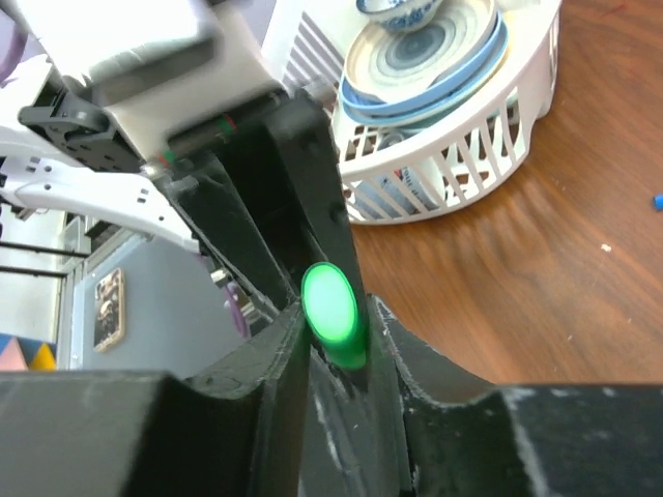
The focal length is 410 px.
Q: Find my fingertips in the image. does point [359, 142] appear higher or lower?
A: higher
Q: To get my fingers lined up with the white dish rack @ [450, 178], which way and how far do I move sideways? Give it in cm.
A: right: 10.4 cm
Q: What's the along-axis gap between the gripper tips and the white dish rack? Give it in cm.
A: 21.6 cm
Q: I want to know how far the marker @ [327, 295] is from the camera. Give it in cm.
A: 12.5 cm
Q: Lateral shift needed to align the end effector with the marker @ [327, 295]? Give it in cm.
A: left: 0.2 cm
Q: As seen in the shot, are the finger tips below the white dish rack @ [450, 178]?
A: yes
